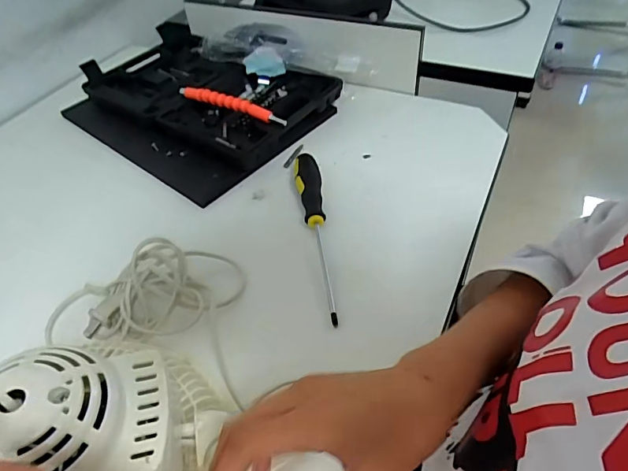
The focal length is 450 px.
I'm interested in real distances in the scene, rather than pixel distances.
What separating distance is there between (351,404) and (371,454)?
26 mm

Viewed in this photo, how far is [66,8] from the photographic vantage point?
0.679 metres

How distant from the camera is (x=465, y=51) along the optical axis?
817mm

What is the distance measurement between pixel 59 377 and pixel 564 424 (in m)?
0.244

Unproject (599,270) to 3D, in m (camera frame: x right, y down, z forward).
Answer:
(0.156, 0.019, 0.244)

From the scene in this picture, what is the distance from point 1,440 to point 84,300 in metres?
0.243

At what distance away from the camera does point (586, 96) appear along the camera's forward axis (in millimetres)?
2184

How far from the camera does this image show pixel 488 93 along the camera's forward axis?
676 millimetres

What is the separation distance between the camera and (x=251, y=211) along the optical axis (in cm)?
51.0

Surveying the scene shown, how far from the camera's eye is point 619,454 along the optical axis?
0.585 ft

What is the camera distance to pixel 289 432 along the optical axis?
22.2 cm

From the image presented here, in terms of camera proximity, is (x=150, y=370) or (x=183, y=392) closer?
(x=150, y=370)

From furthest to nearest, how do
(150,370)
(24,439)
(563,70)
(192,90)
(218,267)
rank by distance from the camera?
(563,70) → (192,90) → (218,267) → (150,370) → (24,439)

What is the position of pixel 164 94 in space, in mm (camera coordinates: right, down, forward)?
(-226, -212, 676)

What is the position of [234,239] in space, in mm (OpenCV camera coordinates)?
(-84, 4, 473)

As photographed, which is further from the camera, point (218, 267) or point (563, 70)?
point (563, 70)

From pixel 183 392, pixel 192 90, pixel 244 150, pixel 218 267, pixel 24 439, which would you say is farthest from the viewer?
pixel 192 90

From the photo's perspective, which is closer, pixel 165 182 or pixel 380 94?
pixel 165 182

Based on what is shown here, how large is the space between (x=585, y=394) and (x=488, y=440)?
64mm

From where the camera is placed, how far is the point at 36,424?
0.211 m

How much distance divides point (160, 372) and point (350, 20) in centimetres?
54.5

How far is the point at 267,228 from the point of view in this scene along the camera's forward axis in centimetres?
48.4

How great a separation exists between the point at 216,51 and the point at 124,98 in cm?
15.0
